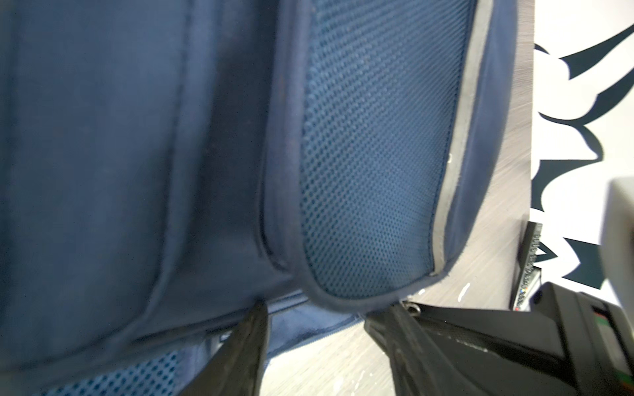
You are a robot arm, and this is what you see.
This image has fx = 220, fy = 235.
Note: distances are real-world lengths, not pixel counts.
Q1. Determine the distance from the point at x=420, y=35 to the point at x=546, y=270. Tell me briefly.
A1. Close to 73.3 cm.

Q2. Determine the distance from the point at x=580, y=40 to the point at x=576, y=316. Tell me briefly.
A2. Close to 57.1 cm.

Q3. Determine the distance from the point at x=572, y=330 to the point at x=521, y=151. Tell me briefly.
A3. Close to 46.0 cm.

